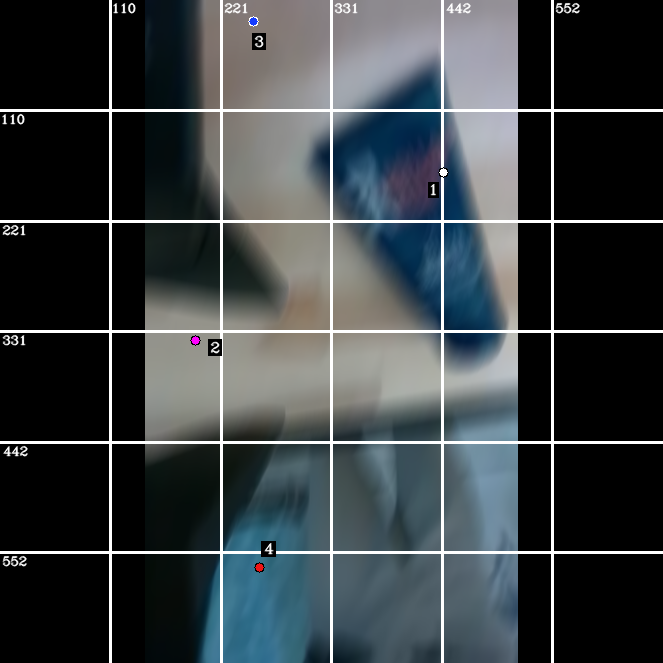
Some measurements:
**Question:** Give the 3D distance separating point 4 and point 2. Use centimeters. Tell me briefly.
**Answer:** Roughly 181.2 centimetres in a straight line.

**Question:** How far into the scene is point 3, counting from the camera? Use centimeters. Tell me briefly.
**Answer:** The camera is 9.1 centimetres from point 3.

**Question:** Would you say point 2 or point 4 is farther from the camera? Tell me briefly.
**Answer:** That would be point 4.

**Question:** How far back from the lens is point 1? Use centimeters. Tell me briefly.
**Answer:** The camera is 11.2 centimetres from point 1.

